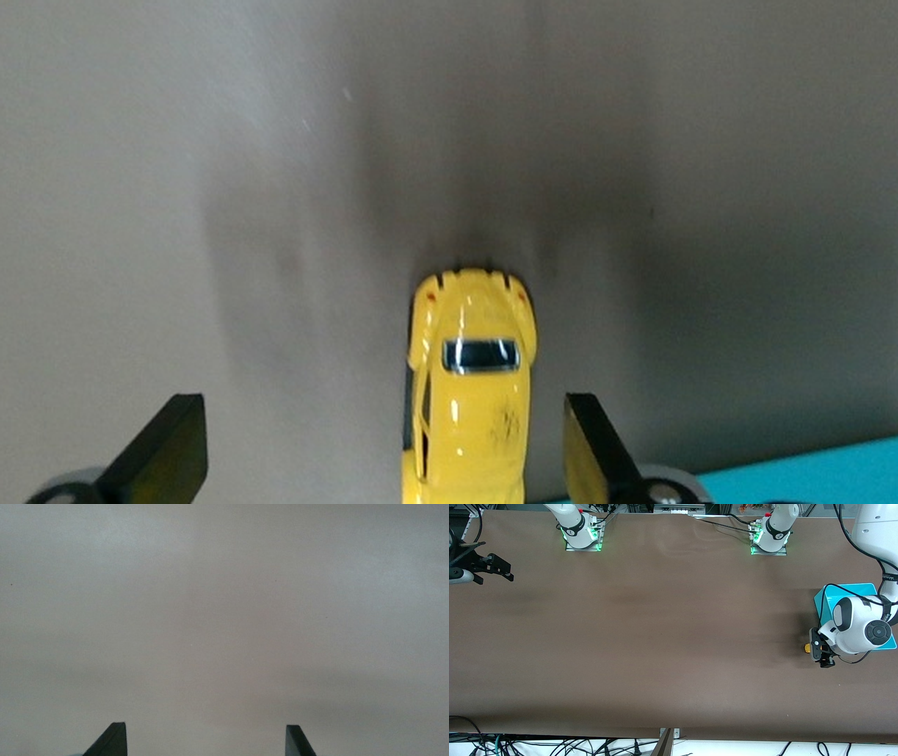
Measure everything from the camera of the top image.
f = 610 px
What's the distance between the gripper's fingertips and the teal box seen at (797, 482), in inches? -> About 7.7 in.
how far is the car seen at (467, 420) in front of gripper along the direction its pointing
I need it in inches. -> About 1.7 in.
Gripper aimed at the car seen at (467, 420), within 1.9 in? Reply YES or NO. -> YES.
